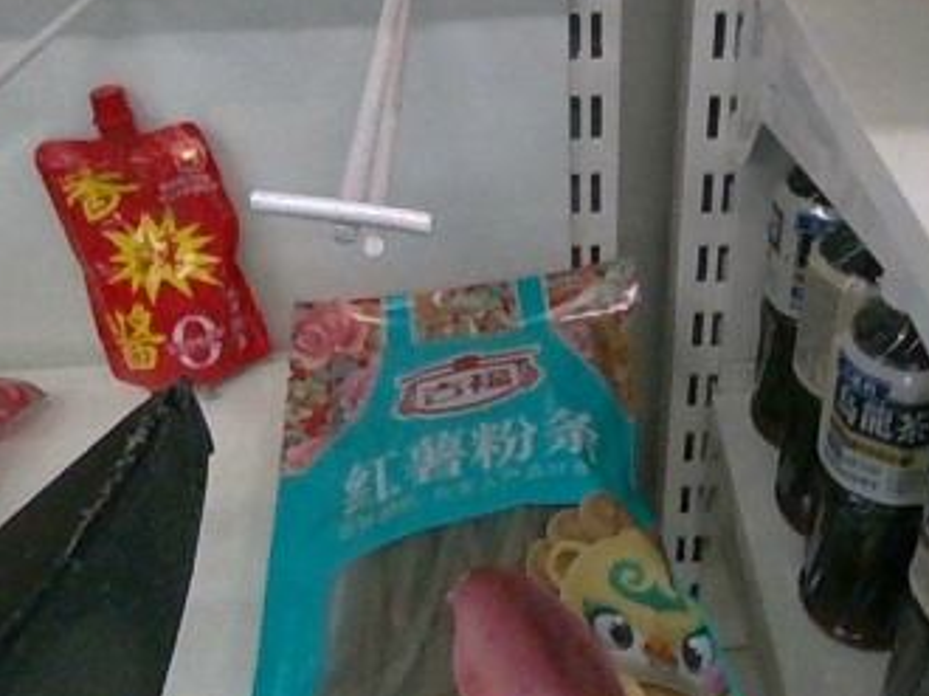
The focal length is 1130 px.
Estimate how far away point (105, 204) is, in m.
0.59
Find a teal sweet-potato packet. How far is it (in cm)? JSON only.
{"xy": [485, 601], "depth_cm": 44.6}
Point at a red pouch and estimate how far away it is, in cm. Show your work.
Position in the image: (144, 255)
Endpoints: (100, 87), (207, 384)
Size in the image = √((207 - 100)² + (384 - 87)²) = 316 px
Physical size ≈ 17.5 cm
Depth = focal length × physical size / size in the image = 1130 × 17.5 / 316 = 62.6 cm
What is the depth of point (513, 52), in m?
0.59
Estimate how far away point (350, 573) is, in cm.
48.7
